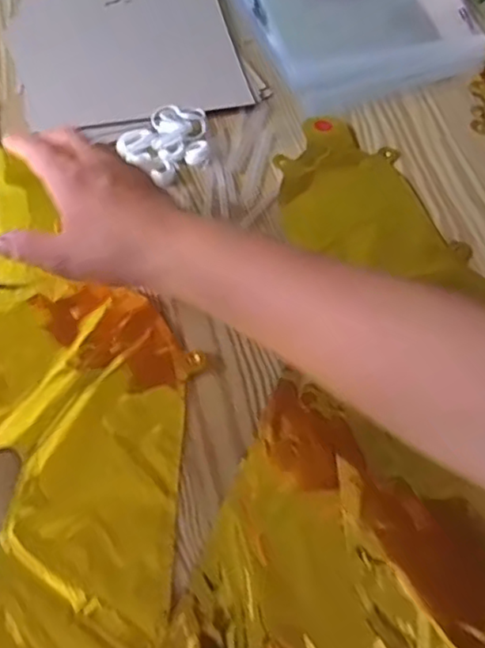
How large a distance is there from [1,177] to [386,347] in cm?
33.5

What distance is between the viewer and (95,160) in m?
0.37

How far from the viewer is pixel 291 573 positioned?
0.40 meters

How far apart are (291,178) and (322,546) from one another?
0.872ft

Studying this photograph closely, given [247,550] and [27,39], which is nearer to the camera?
[247,550]

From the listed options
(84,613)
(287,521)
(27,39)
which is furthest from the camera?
(27,39)

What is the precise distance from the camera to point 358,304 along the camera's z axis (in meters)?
0.30

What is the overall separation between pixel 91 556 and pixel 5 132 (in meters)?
0.33

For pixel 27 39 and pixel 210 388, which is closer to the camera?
pixel 210 388

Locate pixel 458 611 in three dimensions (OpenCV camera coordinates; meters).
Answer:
(0.119, 0.157, 0.398)

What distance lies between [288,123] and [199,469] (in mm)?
301

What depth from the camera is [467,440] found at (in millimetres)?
300

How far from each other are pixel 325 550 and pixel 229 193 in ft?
0.85

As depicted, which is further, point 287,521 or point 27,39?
point 27,39

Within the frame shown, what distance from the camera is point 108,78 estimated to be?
0.62m

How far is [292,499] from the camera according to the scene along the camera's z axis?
410 millimetres

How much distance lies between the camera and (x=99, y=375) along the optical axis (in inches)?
16.54

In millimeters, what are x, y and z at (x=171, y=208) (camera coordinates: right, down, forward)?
(-41, -67, 351)

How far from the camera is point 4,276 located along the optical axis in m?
0.43

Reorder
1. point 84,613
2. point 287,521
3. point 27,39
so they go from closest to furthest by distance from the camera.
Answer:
point 84,613, point 287,521, point 27,39

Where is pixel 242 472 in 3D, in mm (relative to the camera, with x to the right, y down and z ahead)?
(-2, 88, 412)

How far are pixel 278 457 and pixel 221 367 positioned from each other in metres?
0.07

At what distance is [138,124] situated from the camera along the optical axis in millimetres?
504
